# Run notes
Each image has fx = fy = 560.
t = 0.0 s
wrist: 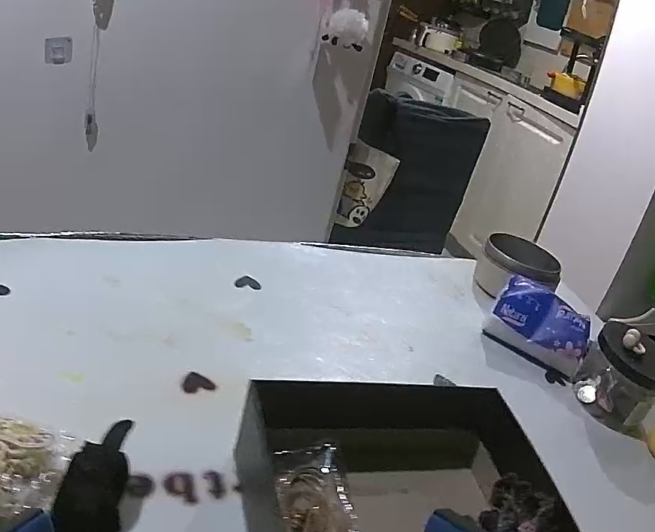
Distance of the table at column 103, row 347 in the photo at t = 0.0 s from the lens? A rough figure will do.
roughly 44 centimeters
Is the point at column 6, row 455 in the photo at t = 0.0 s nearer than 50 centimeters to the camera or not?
yes
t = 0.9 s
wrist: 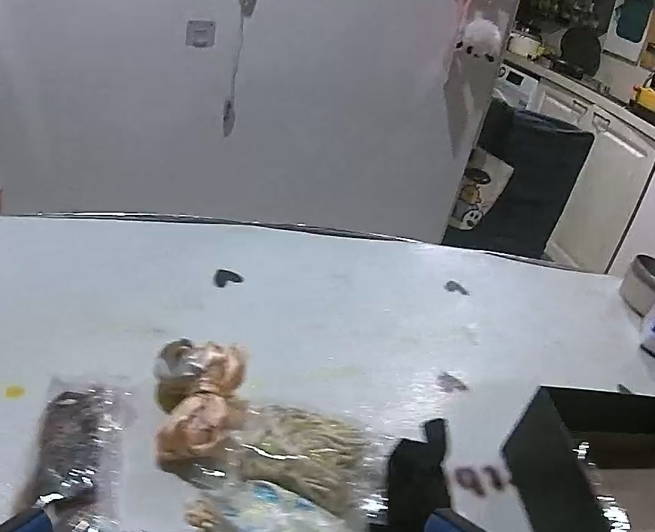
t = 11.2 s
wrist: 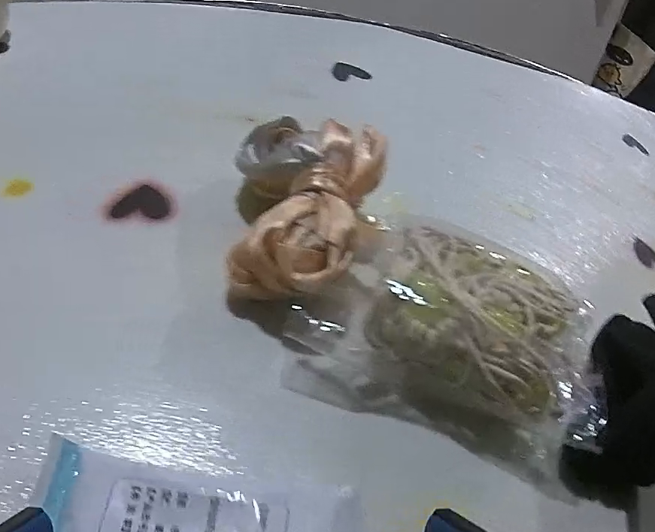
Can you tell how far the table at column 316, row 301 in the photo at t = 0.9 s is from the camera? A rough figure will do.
roughly 53 centimeters
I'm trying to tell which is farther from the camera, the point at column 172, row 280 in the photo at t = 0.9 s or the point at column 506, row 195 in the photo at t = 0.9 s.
the point at column 506, row 195 in the photo at t = 0.9 s
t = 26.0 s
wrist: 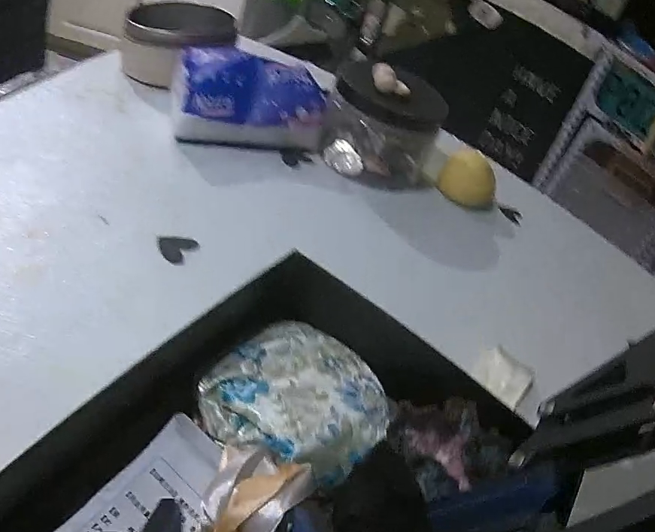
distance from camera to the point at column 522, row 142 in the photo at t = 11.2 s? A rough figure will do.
roughly 36 centimeters
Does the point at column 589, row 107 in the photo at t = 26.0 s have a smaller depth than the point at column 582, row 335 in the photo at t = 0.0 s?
no
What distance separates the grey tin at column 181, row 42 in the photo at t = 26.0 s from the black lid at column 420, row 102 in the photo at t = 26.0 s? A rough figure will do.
roughly 21 centimeters
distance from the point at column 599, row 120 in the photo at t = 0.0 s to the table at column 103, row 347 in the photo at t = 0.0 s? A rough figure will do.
roughly 195 centimeters
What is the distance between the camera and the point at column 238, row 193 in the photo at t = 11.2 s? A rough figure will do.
roughly 26 centimeters
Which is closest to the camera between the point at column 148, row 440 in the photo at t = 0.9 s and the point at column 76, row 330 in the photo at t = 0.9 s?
the point at column 148, row 440 in the photo at t = 0.9 s
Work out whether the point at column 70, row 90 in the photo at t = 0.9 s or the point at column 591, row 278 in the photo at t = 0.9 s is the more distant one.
the point at column 70, row 90 in the photo at t = 0.9 s
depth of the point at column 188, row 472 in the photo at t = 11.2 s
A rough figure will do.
roughly 16 centimeters
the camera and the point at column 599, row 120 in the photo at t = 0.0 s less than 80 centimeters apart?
no
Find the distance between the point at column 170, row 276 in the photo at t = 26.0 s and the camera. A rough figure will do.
roughly 33 centimeters
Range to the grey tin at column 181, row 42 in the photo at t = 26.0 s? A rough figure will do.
roughly 47 centimeters
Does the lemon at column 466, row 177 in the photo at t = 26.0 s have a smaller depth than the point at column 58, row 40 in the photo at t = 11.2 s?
no
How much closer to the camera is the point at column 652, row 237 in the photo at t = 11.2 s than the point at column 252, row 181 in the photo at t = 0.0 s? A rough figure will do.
96 centimeters
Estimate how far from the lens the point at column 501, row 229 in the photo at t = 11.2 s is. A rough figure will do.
roughly 28 centimeters
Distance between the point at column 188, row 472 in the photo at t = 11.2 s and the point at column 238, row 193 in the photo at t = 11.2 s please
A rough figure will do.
roughly 14 centimeters
